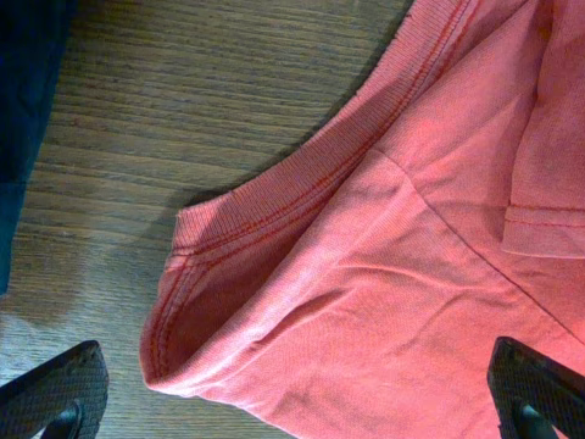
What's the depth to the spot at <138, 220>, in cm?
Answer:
15.2 centimetres
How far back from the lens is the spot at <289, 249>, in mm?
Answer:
156 millimetres
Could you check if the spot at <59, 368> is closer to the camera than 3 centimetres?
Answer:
No
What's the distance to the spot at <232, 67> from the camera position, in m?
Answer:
0.144 metres
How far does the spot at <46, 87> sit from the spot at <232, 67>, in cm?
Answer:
6.1 centimetres
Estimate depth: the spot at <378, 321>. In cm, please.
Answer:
16.7 centimetres
